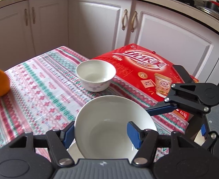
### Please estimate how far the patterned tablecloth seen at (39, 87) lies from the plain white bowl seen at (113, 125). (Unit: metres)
Just about 0.282 m.

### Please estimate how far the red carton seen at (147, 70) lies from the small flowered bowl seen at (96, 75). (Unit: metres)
Just about 0.231 m.

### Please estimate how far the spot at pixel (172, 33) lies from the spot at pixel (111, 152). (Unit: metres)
Just about 0.710 m.

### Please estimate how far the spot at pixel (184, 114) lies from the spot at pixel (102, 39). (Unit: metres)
Just about 0.802 m.

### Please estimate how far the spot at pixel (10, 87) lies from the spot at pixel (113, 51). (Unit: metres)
Just about 0.466 m.

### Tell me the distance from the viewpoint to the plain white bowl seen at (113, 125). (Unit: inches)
About 7.2 in.

